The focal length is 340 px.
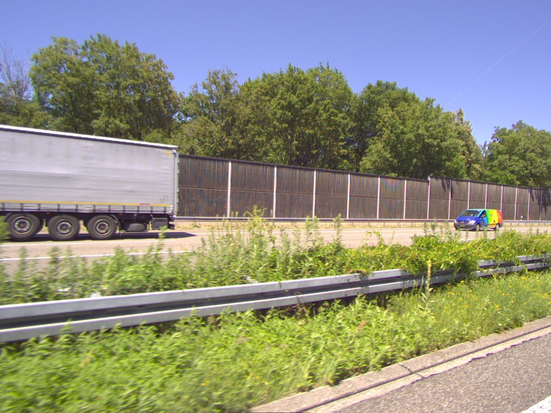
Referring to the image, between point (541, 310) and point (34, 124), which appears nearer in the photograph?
point (541, 310)

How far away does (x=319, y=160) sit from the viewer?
32733 mm

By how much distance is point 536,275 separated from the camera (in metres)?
6.66

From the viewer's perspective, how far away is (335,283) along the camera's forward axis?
14.5 ft

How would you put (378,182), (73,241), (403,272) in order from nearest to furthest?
(403,272) < (73,241) < (378,182)

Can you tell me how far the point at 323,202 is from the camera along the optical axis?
30.4 meters

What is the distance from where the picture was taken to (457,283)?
569 centimetres

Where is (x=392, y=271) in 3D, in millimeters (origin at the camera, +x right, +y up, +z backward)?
(1719, -921, -4956)

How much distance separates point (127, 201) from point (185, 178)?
8.64 feet

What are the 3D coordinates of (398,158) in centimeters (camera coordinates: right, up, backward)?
(1364, 510, -3765)

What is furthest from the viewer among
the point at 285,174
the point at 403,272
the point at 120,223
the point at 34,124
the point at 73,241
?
the point at 34,124

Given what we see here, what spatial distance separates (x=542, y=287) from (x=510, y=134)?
52.8 metres

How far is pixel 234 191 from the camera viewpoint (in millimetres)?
25825

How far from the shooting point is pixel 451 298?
492cm

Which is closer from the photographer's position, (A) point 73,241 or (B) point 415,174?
(A) point 73,241

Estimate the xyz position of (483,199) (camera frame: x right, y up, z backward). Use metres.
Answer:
(27.24, 0.83, -44.22)

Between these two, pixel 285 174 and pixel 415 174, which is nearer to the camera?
pixel 285 174

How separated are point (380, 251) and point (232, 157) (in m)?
21.4

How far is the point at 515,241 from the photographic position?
7195mm

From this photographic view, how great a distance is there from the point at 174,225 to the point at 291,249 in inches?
470

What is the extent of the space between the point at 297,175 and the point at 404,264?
78.1ft

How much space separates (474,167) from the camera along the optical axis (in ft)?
200

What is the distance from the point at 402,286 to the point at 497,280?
1.60 m
